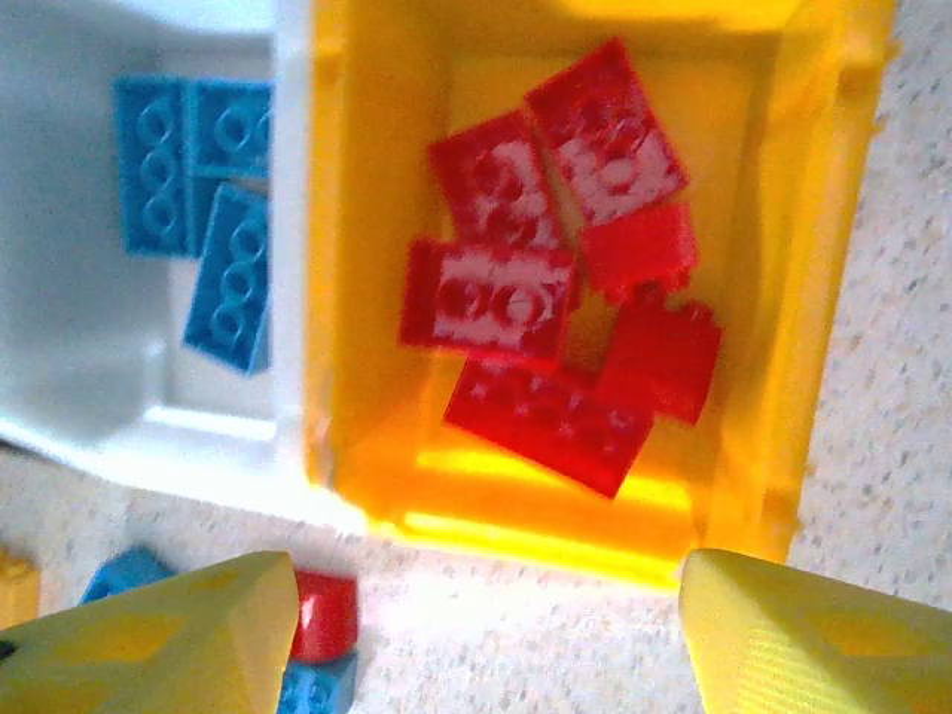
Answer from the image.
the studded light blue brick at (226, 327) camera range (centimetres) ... 22
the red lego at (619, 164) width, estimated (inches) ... 1
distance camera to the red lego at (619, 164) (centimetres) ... 17
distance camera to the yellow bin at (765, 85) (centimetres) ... 16
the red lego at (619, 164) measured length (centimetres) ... 5
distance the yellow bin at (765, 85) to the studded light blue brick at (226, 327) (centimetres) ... 20
